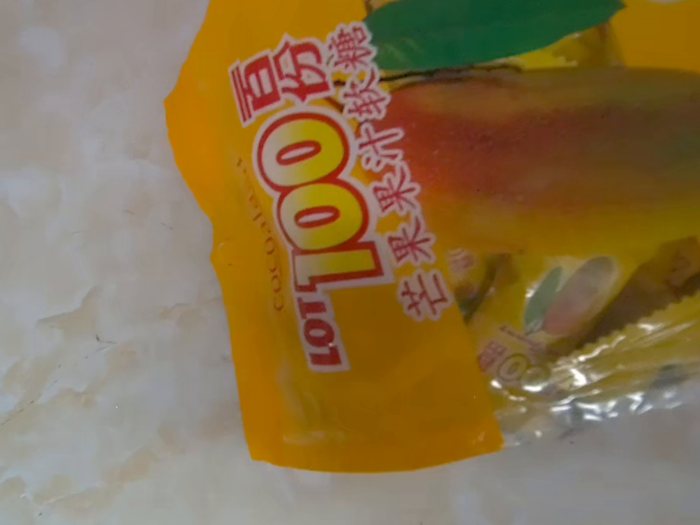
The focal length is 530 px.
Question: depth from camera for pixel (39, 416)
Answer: Looking through the camera, pixel (39, 416) is about 179 millimetres away.

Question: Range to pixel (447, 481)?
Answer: The estimated depth of pixel (447, 481) from the camera is 181 millimetres.

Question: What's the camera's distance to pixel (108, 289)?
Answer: The z-distance from the camera to pixel (108, 289) is 189 millimetres.

